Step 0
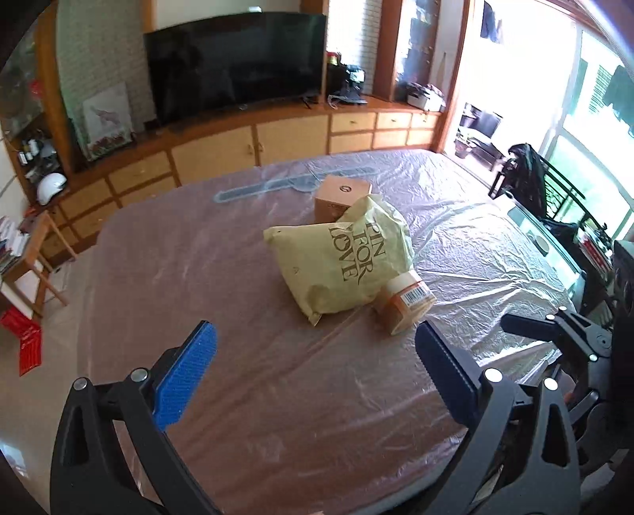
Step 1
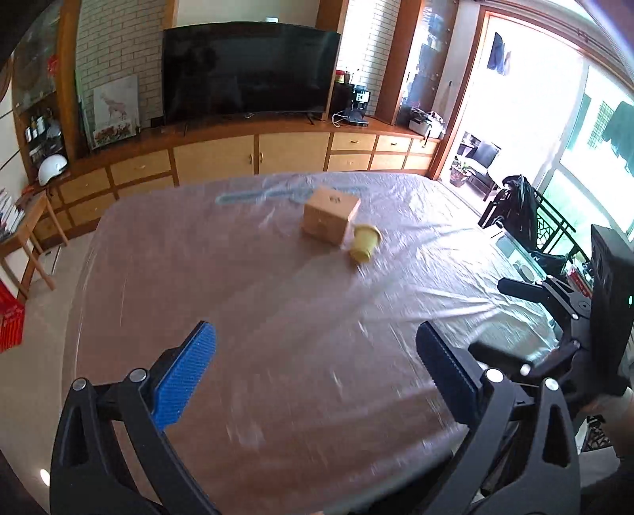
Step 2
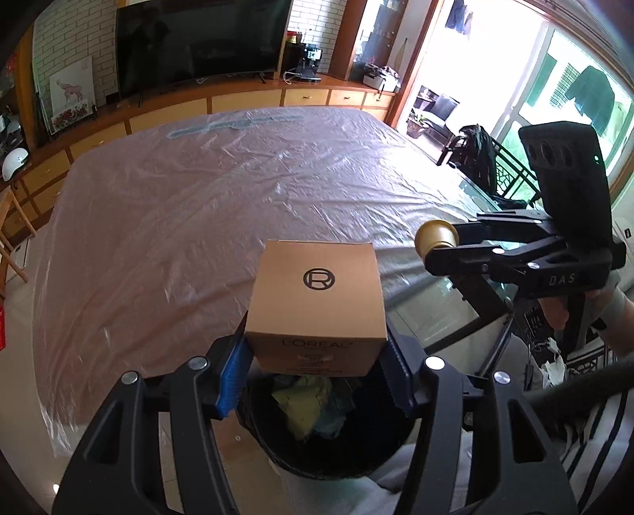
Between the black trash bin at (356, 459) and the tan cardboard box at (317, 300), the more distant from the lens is the black trash bin.
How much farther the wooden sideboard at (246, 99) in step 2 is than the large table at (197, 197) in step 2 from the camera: 1.158 m.
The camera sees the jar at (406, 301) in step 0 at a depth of 0.182 m.
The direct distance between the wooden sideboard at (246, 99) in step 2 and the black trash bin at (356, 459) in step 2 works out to 1.905 m.
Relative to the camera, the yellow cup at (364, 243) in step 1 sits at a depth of 0.286 m.
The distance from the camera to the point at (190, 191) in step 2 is 0.252 m.
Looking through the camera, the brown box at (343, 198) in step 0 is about 0.255 m away.
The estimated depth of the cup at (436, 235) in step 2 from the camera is 0.152 m.
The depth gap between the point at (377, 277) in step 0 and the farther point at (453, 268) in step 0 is 0.056 m.
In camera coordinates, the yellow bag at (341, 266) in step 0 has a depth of 0.194 m.
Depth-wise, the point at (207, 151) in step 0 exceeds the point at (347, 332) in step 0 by 1.139 m.
